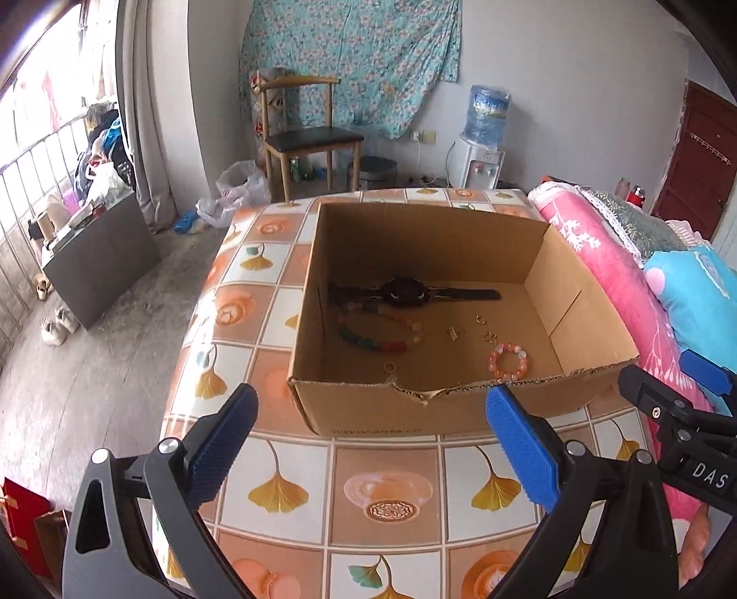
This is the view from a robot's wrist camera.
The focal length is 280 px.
Locate the wooden chair with one point.
Answer:
(304, 138)
How far off is the open cardboard box at (369, 415) from whoever took this picture? No need to be exact. Tell me briefly.
Answer:
Roughly 188 millimeters.
does the spot at pixel (510, 101) exceed 900 millimeters in distance from the camera
Answer:
Yes.
Can you tell me which is farther away, the spot at pixel (191, 159) or the spot at pixel (348, 256)? Answer in a sentence.
Answer:
The spot at pixel (191, 159) is further.
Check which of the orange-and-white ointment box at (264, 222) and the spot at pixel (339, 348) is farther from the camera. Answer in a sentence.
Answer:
I can't spot any orange-and-white ointment box.
Compute the depth of the black watch in camera coordinates. No need to be exact. Tell me briefly.
Answer:
342 millimeters from the camera.
